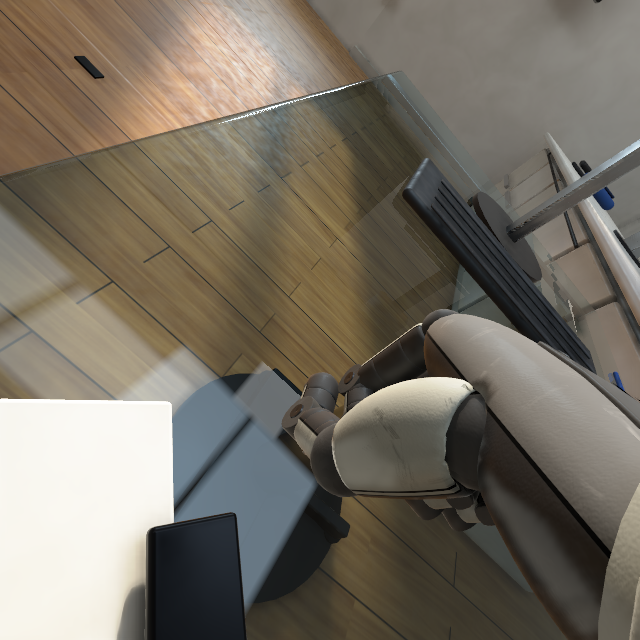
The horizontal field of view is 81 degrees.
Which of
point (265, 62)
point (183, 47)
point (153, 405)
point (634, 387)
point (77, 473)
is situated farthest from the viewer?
point (265, 62)

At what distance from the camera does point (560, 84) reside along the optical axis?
11.049 ft

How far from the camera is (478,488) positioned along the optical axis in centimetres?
7.1

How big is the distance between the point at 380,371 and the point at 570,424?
0.07 meters

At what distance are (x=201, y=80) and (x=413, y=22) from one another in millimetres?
2747

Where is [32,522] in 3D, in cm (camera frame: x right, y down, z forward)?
(-12.1, 8.6, 15.8)

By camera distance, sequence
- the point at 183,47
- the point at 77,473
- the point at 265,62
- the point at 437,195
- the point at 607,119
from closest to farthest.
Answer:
the point at 77,473, the point at 437,195, the point at 183,47, the point at 265,62, the point at 607,119

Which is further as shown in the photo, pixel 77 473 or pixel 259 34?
pixel 259 34

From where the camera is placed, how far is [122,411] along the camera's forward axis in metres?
0.20

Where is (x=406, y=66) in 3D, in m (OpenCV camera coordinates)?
(0.856, -2.509, 3.702)

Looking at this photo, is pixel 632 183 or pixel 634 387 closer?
pixel 634 387

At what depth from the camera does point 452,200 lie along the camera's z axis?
75.2 cm

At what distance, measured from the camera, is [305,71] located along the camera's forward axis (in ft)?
9.07

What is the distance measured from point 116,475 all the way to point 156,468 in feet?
0.06

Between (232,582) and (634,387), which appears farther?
(634,387)

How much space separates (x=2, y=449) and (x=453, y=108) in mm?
4455

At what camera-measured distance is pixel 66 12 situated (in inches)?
56.42

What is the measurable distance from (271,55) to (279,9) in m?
0.94

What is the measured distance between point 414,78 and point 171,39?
9.017 ft

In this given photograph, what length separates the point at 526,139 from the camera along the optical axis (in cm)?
368.2

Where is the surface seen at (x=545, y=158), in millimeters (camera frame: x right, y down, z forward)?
(1876, -1344, 3112)

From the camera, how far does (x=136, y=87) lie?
1487mm

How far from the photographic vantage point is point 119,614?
16.2 cm
